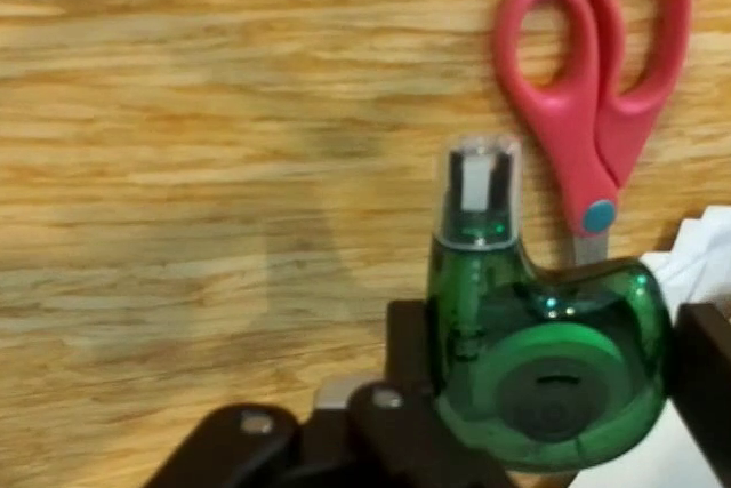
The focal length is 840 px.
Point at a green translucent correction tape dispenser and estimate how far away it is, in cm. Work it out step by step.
Location: (549, 348)
Endpoints: (428, 309), (661, 296)
Apparent size = √((661 − 428)² + (309 − 296)²) = 233 px
Physical size ≈ 4.4 cm
Depth = focal length × physical size ÷ apparent size = 840 × 4.4 ÷ 233 = 15.9 cm
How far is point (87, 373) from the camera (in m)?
0.20
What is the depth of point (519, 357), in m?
0.15
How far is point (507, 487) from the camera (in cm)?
9.6
